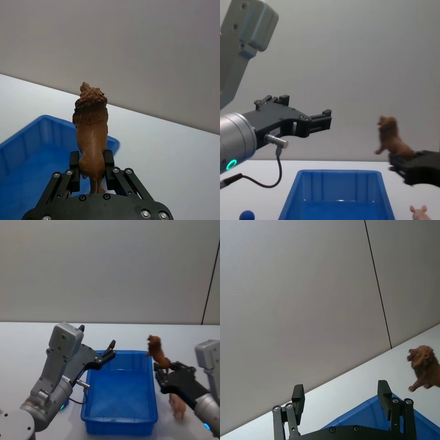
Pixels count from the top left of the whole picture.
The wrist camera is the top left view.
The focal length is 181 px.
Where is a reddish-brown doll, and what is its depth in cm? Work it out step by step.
Pixel: (90, 123)
Edges: (76, 137), (106, 137)
Size in pixels = 106 − 76 = 30 px
Physical size ≈ 2.8 cm
Distance = focal length × physical size / size in pixels = 181 × 2.8 / 30 = 16.9 cm
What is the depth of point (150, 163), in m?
0.382
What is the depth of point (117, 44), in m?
0.491
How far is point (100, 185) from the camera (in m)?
0.156
